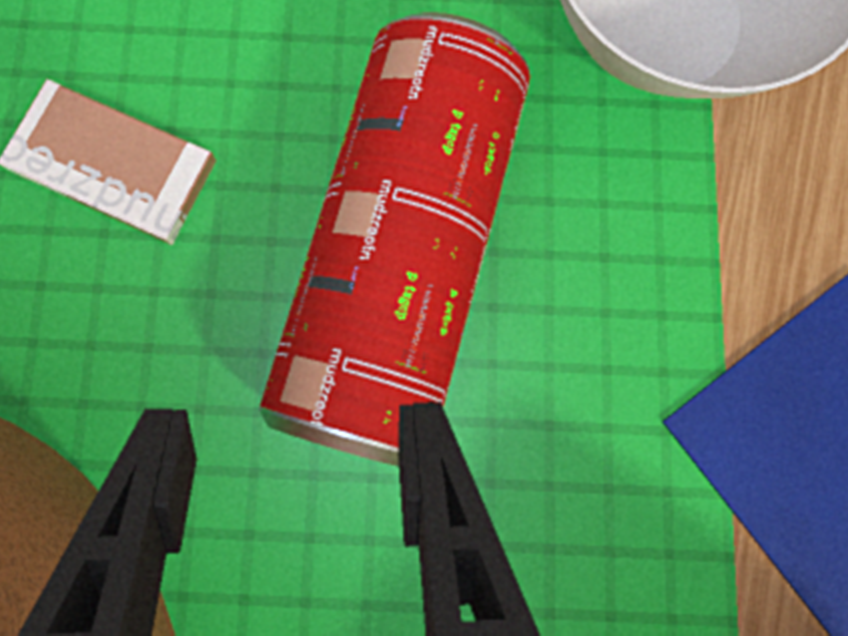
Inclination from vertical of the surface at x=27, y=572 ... 2 degrees
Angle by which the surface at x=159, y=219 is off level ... 2 degrees
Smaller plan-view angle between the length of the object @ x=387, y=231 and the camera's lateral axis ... 75 degrees
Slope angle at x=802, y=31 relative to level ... 66 degrees
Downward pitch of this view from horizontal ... 81 degrees
